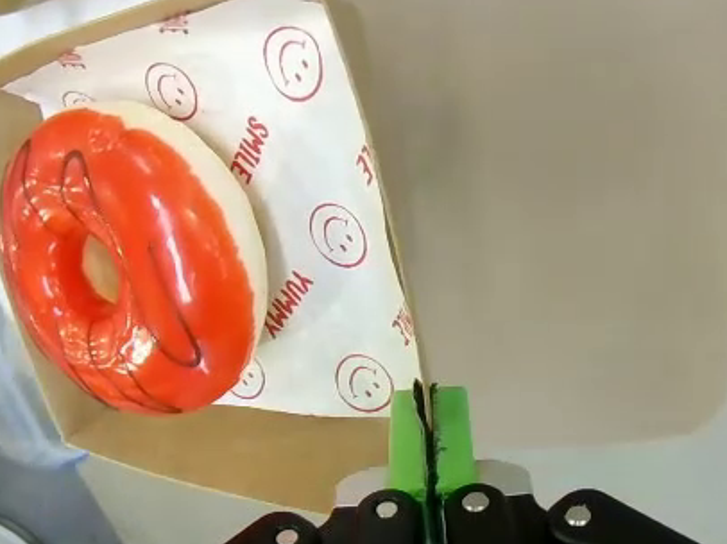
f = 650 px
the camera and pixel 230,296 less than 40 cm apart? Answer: yes
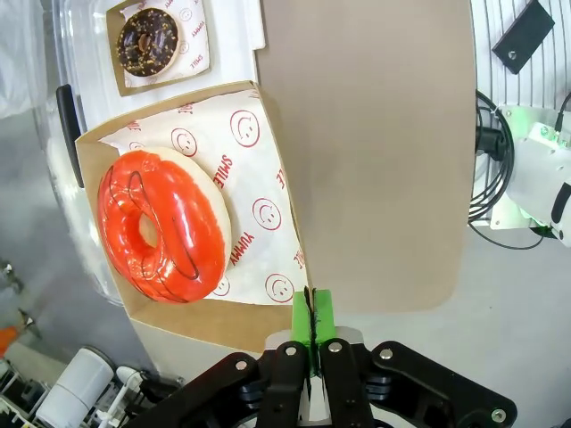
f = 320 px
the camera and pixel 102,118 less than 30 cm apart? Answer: no
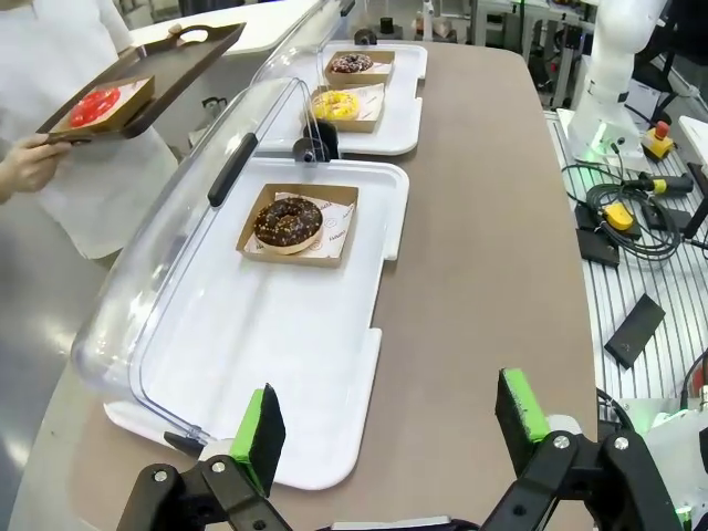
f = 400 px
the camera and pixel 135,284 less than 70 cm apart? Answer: yes
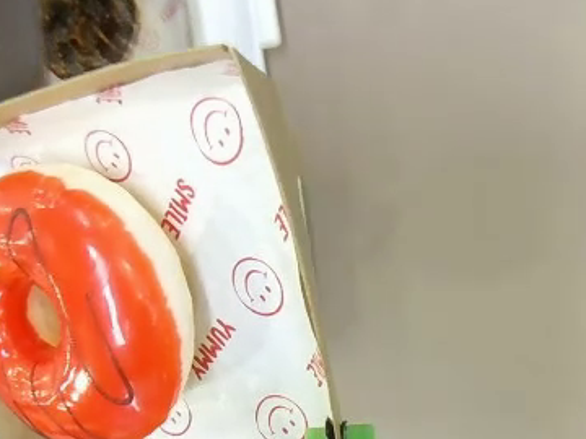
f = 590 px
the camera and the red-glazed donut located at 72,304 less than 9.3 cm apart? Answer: no
